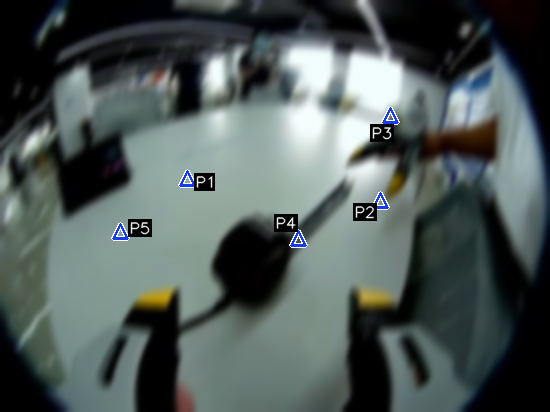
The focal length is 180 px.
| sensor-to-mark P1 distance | 0.39 meters |
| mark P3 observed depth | 0.25 meters |
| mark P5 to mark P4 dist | 0.31 meters |
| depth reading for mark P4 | 0.25 meters |
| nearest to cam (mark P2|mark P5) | mark P5 |
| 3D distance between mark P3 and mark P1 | 0.45 meters |
